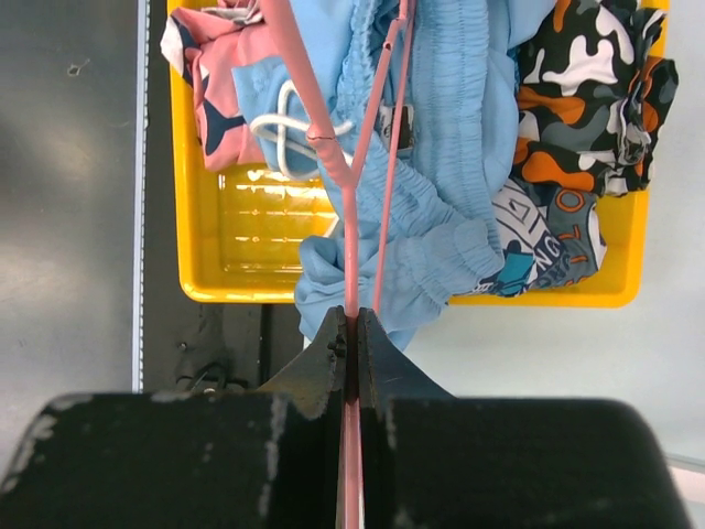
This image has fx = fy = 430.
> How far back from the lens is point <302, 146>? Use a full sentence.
Point <302, 146> appears at a camera distance of 33 centimetres.
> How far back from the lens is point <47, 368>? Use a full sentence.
Point <47, 368> appears at a camera distance of 43 centimetres.
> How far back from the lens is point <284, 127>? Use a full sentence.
Point <284, 127> appears at a camera distance of 30 centimetres.
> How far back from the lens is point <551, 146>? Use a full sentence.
Point <551, 146> appears at a camera distance of 32 centimetres.
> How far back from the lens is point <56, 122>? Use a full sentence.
Point <56, 122> appears at a camera distance of 40 centimetres.
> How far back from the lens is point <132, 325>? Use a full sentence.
Point <132, 325> appears at a camera distance of 43 centimetres.
